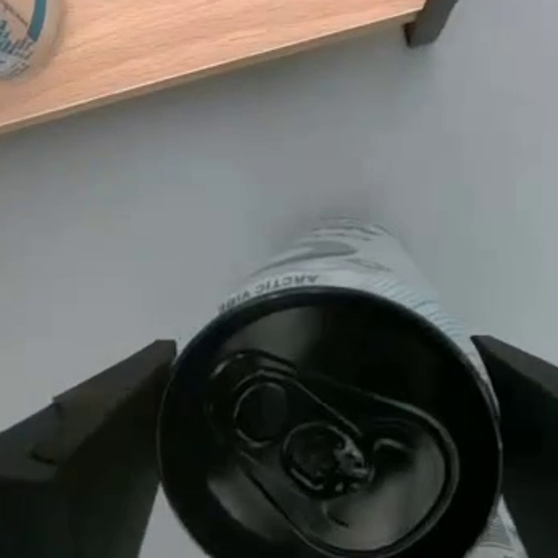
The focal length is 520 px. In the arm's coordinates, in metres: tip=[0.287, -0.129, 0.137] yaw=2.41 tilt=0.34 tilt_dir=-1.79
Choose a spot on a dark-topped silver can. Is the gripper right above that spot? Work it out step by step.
Dark-topped silver can: at (331, 421)
Spot straight below the gripper: (309, 359)
Error right in the picture ≈ 0.005 m
Error up in the picture ≈ -0.005 m
Picture right, in the arm's axes = (cos(yaw), sin(yaw)) = (cos(2.41), sin(2.41)) = (-0.744, 0.668)
Picture up, in the arm's axes = (-sin(yaw), cos(yaw)) = (-0.668, -0.744)
Move = error right * picture right + error up * picture up = 0.005 * (-0.744, 0.668) + (-0.005) * (-0.668, -0.744) = (0.000, 0.007) m
Goal = tip + move = (0.287, -0.129) + (0.000, 0.007) = (0.287, -0.122) m
Distance to move = sqrt(0.000^2 + 0.007^2) = 0.007 m
Lined up (within 0.02 m)? 0.007 < 0.02, so yes
